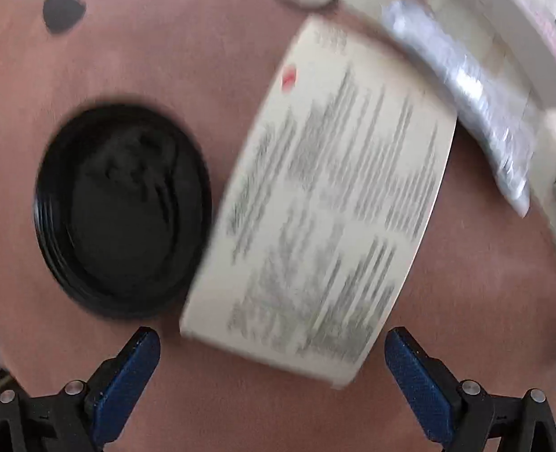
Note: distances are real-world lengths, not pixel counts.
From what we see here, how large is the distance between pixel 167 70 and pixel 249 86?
3.7 centimetres

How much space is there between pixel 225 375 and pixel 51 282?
9.9 centimetres

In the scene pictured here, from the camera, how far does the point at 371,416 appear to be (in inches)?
4.27

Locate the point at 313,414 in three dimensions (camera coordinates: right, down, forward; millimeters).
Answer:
(17, 87, 106)

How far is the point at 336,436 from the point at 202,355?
8.1 cm

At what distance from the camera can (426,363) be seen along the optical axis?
76mm

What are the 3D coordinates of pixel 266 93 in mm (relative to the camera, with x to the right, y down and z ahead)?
(-4, -51, 99)

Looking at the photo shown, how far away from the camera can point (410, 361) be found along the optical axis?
0.266 feet

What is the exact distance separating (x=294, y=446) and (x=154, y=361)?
83 millimetres

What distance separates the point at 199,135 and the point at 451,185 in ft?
0.37

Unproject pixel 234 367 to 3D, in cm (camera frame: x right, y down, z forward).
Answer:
(-1.8, 5.9, 10.5)

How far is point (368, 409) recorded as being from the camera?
10.8cm

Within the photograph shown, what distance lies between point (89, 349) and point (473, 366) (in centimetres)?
21.1

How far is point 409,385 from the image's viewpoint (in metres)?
0.08

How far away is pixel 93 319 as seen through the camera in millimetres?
103

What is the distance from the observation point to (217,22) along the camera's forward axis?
0.10 meters

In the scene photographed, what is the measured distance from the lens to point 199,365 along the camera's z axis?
0.10 m

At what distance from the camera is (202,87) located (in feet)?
0.32
